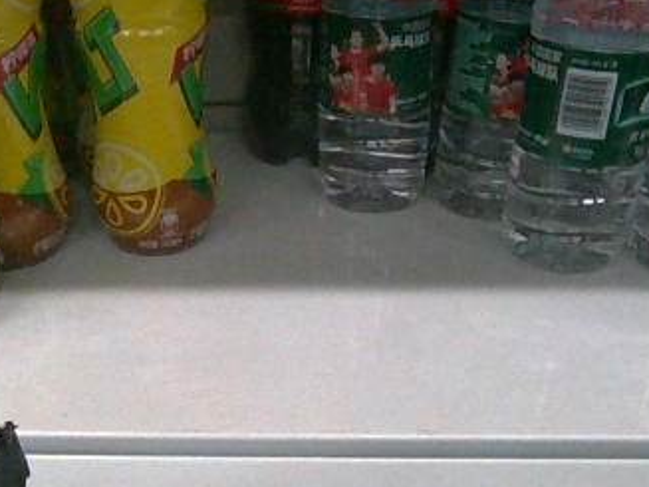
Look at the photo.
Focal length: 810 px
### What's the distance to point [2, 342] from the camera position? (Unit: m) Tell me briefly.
From where the picture was taken, point [2, 342] is about 0.353 m away.

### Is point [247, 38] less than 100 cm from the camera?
Yep

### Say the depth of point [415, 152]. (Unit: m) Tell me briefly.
Measured from the camera, point [415, 152] is 0.471 m away.

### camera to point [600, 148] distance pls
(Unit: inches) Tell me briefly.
From the lens, point [600, 148] is about 15.3 in away.

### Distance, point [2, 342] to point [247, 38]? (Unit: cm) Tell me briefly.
distance from point [2, 342] to point [247, 38] is roughly 28.4 cm

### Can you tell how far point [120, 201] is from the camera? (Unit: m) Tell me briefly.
Relative to the camera, point [120, 201] sits at a depth of 0.407 m.

